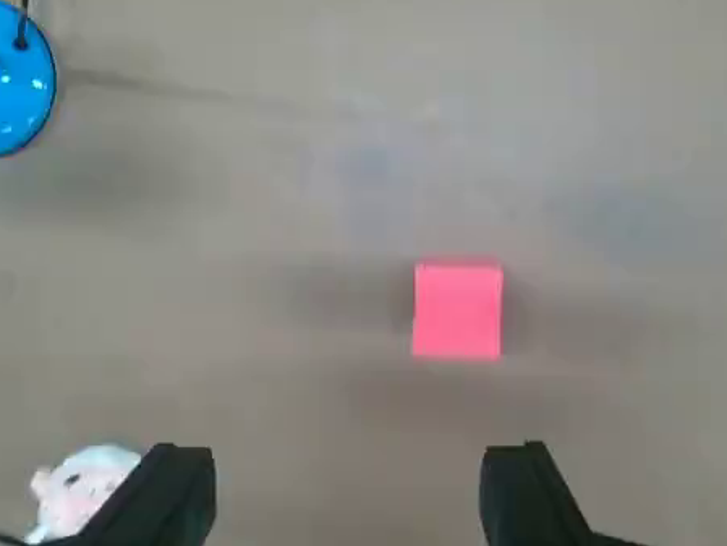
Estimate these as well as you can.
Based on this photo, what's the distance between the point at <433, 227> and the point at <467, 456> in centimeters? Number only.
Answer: 20.5
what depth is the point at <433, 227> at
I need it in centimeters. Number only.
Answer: 53.6
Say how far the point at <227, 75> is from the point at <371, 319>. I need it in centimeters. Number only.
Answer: 24.6
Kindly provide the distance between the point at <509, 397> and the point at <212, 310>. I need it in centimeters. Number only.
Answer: 27.4
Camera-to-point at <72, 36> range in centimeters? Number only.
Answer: 55.5
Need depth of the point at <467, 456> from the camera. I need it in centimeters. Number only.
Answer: 55.7
